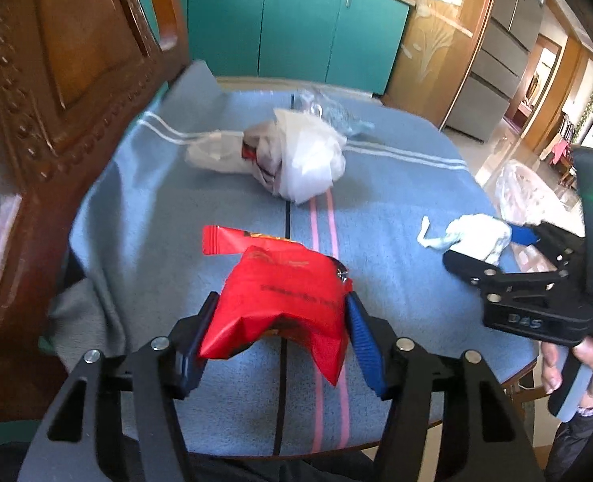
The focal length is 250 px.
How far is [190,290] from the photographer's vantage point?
0.143 metres

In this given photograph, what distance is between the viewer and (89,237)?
0.123 meters

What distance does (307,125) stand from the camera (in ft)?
0.515

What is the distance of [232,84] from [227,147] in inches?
54.59

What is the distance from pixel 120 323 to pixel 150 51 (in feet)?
0.771

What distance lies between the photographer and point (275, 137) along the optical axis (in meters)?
0.158

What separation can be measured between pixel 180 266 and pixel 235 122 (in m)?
0.185

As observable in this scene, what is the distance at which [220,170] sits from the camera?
0.595ft

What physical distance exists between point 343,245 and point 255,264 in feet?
0.307

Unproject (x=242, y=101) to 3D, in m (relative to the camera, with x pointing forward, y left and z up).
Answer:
(0.282, 0.069, 0.184)

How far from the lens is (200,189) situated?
192 millimetres

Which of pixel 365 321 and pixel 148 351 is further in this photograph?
pixel 365 321

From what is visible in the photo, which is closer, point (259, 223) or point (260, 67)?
point (259, 223)

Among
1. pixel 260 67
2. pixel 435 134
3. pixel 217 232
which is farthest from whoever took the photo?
pixel 260 67

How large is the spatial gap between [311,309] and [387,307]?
90 mm

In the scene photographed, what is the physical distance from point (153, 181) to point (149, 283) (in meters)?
0.100

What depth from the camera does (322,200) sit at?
201mm

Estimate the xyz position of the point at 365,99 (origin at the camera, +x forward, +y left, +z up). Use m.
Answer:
(1.361, -0.462, 0.914)

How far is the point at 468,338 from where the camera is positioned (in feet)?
0.475

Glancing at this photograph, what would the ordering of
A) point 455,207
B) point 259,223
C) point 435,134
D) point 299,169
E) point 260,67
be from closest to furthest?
point 299,169 → point 259,223 → point 455,207 → point 435,134 → point 260,67

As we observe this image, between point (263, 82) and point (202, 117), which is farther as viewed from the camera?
point (263, 82)

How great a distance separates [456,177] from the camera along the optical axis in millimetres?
253

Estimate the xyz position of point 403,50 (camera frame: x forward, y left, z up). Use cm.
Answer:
(107.0, -68.5, 116.5)
